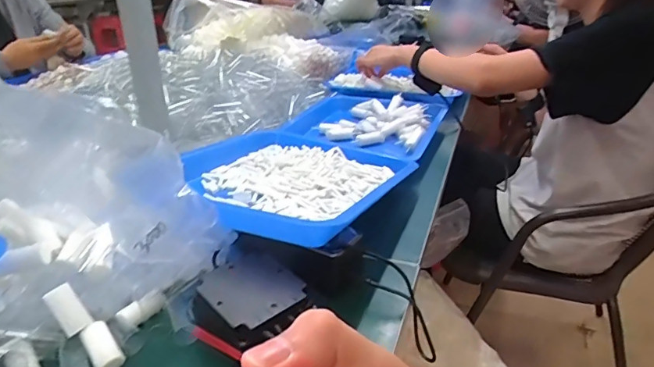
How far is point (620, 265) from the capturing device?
102.3 cm

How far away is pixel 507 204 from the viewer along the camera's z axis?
1.044m

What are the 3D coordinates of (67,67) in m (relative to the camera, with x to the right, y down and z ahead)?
(-0.626, -0.281, 1.159)

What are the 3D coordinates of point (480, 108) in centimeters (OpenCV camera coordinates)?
(80.8, -39.4, 246.4)

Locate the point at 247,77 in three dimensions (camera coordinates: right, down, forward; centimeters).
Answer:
(-14.8, -19.8, 88.5)

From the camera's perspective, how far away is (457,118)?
94.2 cm

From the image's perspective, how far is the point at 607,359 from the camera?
132.9 cm

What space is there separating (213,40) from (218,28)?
4.0 cm

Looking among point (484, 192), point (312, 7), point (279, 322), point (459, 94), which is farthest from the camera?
point (312, 7)

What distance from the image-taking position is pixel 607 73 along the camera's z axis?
973 millimetres

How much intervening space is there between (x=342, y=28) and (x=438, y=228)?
40.92 inches

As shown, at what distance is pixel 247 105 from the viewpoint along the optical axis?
83.3 cm

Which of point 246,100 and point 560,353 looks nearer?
point 246,100

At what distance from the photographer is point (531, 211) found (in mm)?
1028

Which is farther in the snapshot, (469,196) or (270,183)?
(469,196)

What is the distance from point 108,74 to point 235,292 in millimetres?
917

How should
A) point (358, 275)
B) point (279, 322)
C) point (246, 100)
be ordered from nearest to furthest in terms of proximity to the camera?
point (279, 322), point (358, 275), point (246, 100)

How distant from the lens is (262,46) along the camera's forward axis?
1.230 metres

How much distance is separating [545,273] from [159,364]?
0.923 meters

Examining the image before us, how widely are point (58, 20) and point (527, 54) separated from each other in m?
1.351

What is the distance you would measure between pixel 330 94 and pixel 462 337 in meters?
0.582

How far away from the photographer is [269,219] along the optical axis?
0.428 metres

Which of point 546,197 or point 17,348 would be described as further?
point 546,197
